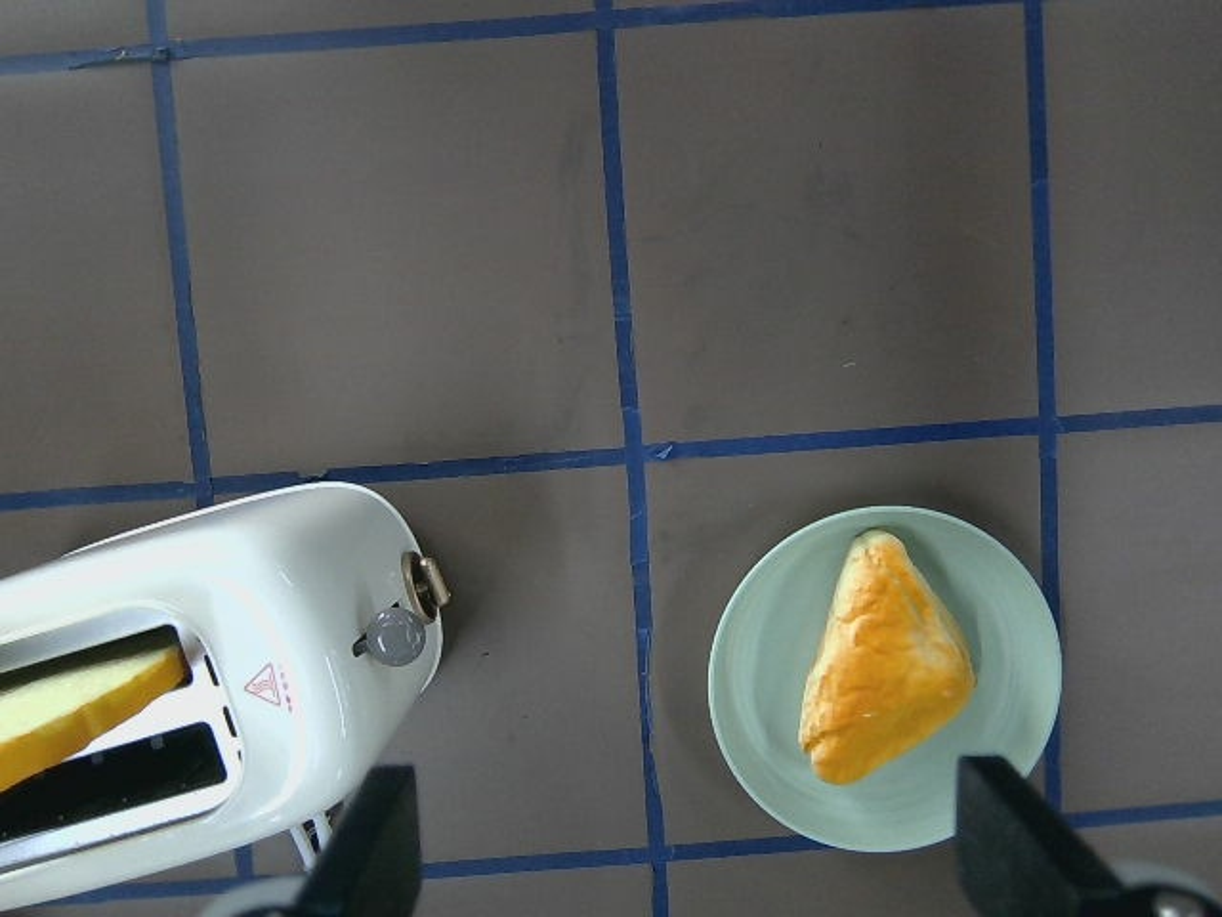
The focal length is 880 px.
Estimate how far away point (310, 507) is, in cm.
42.1
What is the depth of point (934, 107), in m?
0.491
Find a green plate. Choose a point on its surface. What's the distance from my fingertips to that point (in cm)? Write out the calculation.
Where the fingertips would meet: pixel (682, 785), depth ≈ 16.0 cm
Green plate: pixel (770, 631), depth ≈ 51.0 cm
Ahead = object depth − fingertip depth = 51.0 − 16.0 = 35.0 cm
Right of the fingertips ≈ 7.5 cm
Down from the fingertips ≈ 4.3 cm
Straight-line distance = √(ahead² + right² + down²) = √(35.0² + 7.5² + 4.3²) = 36.1 cm
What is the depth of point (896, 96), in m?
0.490
